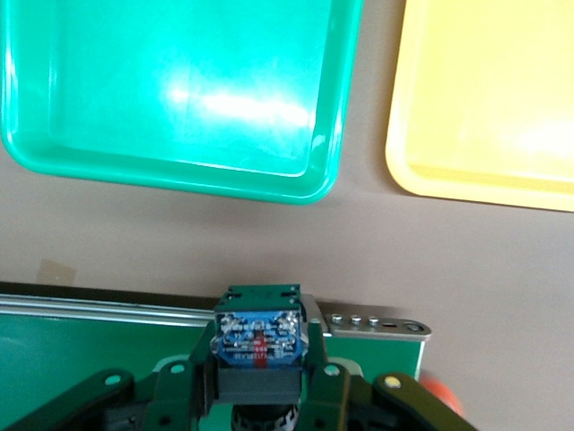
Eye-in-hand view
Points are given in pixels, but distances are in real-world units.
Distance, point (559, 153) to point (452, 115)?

111 mm

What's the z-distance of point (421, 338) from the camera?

263 mm

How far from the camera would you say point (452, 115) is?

301 mm

